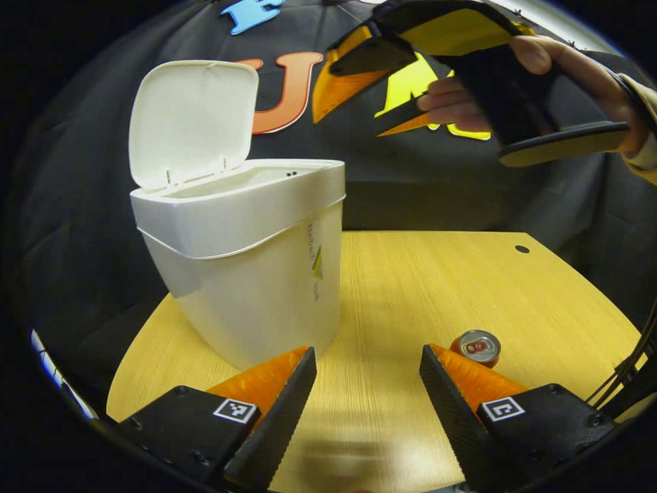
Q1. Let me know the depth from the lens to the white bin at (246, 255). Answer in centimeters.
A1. 15.4

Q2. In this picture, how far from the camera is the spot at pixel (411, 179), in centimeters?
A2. 56.6

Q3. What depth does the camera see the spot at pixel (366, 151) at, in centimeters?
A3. 53.7

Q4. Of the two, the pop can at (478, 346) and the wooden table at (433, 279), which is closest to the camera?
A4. pop can

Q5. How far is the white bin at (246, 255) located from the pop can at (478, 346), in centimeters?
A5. 23.3

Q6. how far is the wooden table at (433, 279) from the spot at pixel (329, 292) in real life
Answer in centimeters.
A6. 28.0

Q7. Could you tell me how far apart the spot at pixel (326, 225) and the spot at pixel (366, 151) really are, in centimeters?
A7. 39.9

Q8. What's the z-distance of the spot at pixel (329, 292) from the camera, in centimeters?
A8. 28.3

